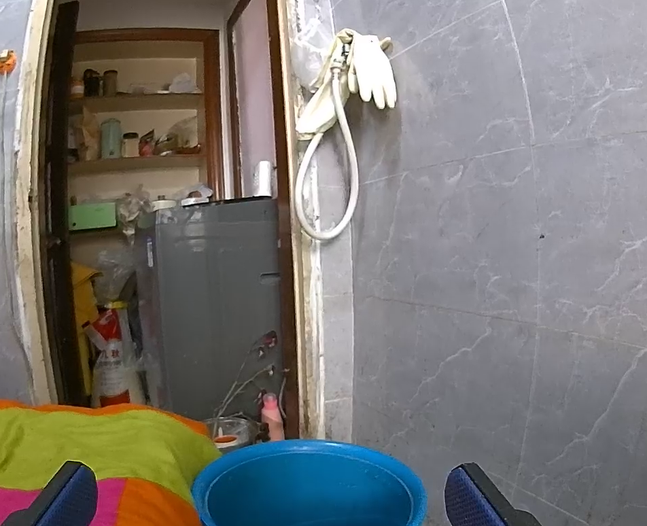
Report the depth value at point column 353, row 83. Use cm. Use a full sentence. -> The estimated depth of point column 353, row 83 from the camera is 91.9 cm.
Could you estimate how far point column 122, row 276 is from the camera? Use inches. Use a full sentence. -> Point column 122, row 276 is at a depth of 70.3 in.
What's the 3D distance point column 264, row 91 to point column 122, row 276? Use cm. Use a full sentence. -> The distance from point column 264, row 91 to point column 122, row 276 is 106.8 cm.
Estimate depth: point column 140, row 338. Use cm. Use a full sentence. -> The distance from the camera to point column 140, row 338 is 176.2 cm.
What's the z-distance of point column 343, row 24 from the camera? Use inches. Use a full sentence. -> From where the picture was taken, point column 343, row 24 is about 43.2 in away.
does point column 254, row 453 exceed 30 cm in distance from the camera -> Yes
